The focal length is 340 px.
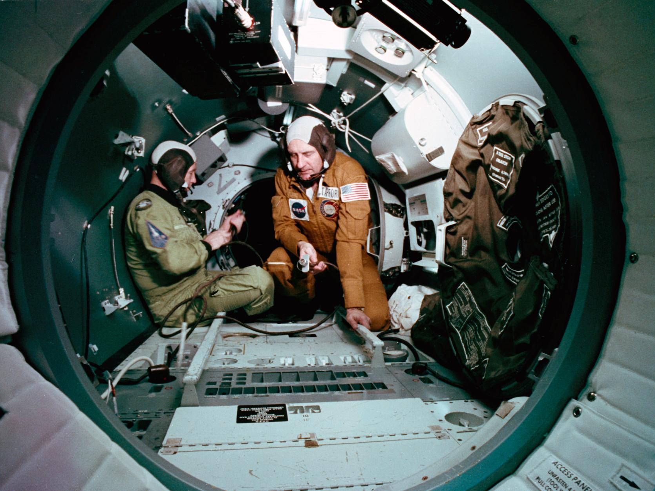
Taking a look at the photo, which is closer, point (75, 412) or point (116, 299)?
point (75, 412)

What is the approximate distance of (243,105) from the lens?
3272 mm

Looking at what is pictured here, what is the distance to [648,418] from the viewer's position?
2.72 ft

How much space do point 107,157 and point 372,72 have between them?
6.71 ft

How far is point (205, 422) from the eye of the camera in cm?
144

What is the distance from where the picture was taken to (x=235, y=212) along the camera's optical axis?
3.67 m

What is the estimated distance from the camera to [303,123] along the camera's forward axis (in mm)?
3085

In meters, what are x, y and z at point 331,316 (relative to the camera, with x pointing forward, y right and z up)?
(2.96, 0.04, -0.62)

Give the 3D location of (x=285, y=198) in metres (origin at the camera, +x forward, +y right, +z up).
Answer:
(3.52, -0.43, 0.49)

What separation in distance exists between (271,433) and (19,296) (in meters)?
0.99

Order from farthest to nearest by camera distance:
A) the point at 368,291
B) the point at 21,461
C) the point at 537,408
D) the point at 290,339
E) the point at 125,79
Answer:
1. the point at 368,291
2. the point at 290,339
3. the point at 125,79
4. the point at 537,408
5. the point at 21,461

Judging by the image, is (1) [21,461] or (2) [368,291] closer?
(1) [21,461]

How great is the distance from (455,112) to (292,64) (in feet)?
3.87

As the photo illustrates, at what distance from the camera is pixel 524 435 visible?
3.31 feet

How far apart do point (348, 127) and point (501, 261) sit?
2247mm

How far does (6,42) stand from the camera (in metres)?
0.71

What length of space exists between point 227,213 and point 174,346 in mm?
1804

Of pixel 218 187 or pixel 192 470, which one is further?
pixel 218 187

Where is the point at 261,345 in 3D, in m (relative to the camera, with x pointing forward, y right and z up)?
(2.38, -0.46, -0.69)

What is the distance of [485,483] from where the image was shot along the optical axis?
1.00m

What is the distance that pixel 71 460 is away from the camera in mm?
789

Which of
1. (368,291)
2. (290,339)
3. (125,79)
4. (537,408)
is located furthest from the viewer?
(368,291)

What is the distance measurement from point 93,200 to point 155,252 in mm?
602
